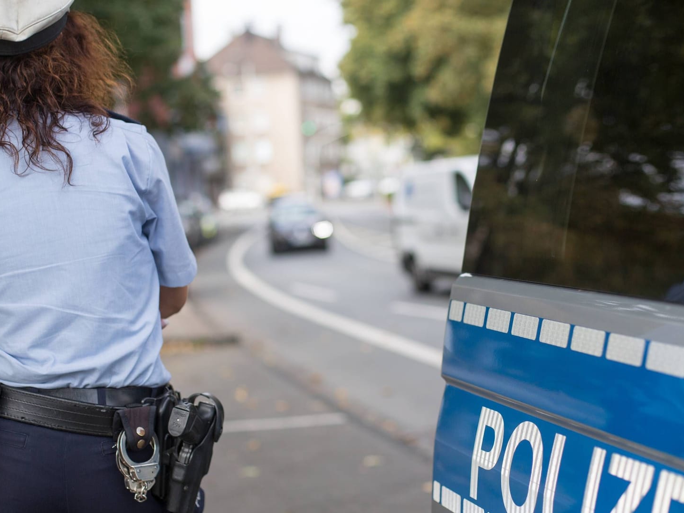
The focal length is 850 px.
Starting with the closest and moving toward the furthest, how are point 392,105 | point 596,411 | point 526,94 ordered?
point 596,411 < point 526,94 < point 392,105

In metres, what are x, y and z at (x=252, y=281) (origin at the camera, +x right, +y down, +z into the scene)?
(-1.85, 0.52, 17.60)

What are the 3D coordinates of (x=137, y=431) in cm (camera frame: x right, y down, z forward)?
(-44, 38, 183)

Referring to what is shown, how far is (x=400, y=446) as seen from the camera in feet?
18.7

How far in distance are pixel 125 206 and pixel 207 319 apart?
32.8 ft

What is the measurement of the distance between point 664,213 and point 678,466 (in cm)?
202

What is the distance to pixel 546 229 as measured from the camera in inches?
96.9

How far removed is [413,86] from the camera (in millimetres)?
27727

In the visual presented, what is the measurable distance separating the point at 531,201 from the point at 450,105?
20486 millimetres

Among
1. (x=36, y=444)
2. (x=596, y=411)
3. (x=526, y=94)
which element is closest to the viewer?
(x=596, y=411)

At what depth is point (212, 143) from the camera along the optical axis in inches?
2592

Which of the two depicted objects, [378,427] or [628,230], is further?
[378,427]

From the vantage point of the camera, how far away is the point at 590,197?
9.67ft

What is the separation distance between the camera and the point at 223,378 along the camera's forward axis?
7801 mm

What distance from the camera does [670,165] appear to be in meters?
3.21

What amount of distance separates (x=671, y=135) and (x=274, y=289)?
42.6 feet

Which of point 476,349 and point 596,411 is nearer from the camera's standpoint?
point 596,411

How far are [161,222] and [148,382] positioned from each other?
37 centimetres

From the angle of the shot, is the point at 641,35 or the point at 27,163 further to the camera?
the point at 641,35

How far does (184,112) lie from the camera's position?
2592 centimetres

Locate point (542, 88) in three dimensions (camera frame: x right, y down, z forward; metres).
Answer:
(0.55, -0.46, 2.31)

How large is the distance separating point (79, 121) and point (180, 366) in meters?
6.58

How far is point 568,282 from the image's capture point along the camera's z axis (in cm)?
252
